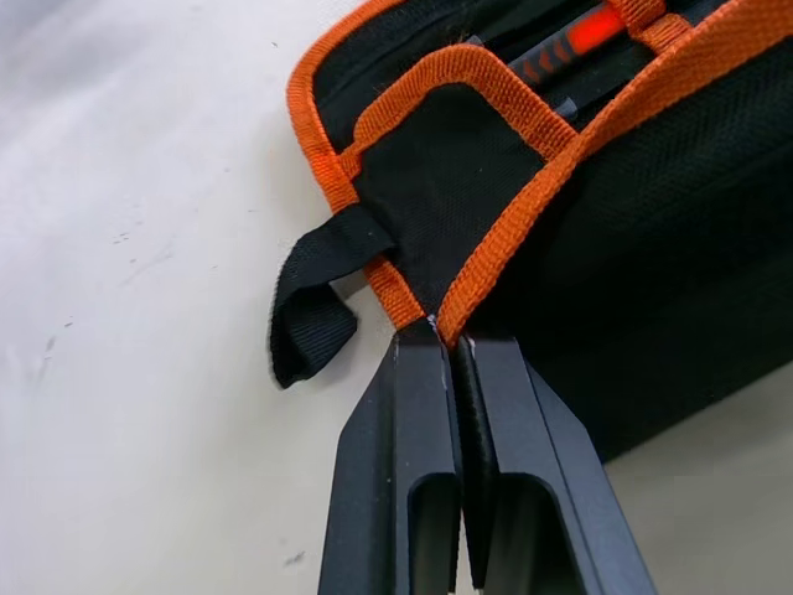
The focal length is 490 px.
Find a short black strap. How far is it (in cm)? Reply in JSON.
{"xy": [312, 325], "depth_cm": 12.8}
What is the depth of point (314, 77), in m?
0.15
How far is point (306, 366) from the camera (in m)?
0.13
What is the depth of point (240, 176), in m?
0.18
